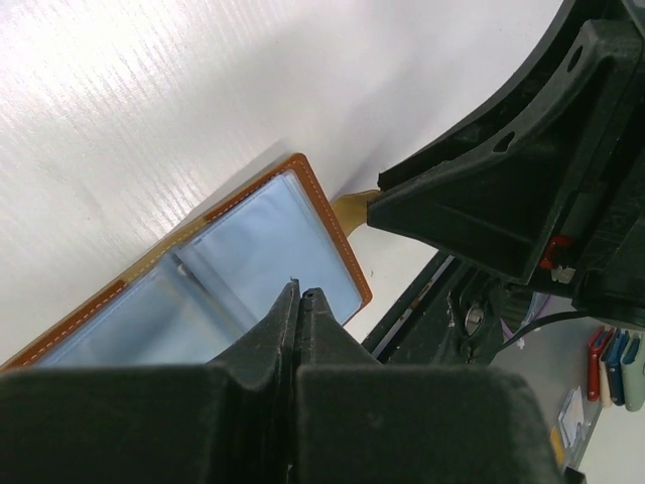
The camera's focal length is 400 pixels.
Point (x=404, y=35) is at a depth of 254 millimeters.
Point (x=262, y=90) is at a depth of 193 millimeters.
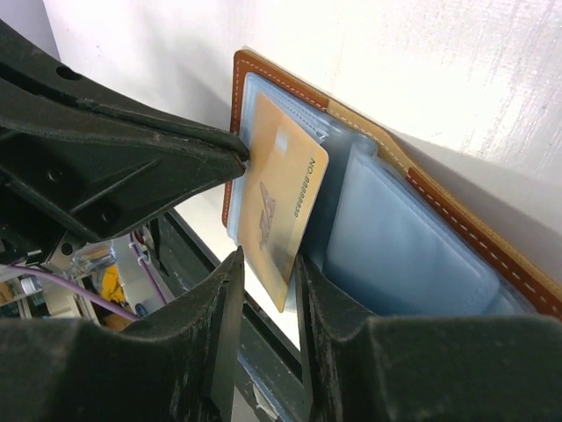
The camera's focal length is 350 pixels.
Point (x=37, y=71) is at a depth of 136 millimeters.
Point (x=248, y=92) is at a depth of 151 millimeters.
